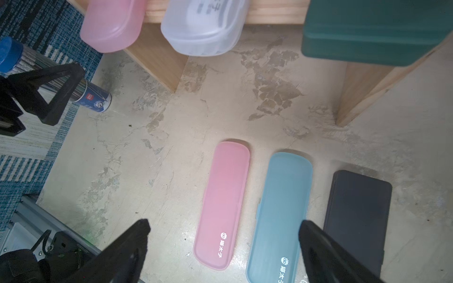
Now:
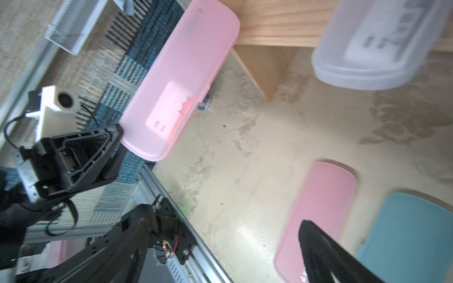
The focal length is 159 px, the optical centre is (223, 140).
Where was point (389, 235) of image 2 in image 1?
[274, 189]
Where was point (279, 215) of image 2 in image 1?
[195, 203]
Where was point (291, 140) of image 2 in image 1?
[197, 128]
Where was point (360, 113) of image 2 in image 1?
[247, 94]
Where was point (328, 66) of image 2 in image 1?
[174, 33]
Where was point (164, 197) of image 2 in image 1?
[59, 231]
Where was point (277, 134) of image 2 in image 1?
[184, 124]
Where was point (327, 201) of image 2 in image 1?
[232, 175]
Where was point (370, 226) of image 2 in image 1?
[263, 186]
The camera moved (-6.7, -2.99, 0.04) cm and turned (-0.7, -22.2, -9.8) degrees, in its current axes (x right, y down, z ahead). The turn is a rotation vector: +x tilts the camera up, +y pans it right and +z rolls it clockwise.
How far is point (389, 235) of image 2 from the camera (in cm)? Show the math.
Same point in image 1: (274, 189)
Lens distortion: small, but non-square pixels can throw off triangulation
Estimated depth ≈ 23.6 cm
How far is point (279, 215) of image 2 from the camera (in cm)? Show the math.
Same point in image 1: (195, 203)
Lens distortion: small
Corrected for the turn = (195, 203) rotated by (0.7, 22.2, 9.8) degrees = (247, 200)
Disparity in x = 247 - 279 = -32 px
Pixels from centre = 247 - 223 = 24 px
Depth = (focal length * move right - pixels from centre * move ahead) / disparity = (159 * (-6.7) - 24 * 0.04) / (-32) = (-1065.3 - 0.96) / (-32) = -1066.26 / (-32) = 33.3 cm
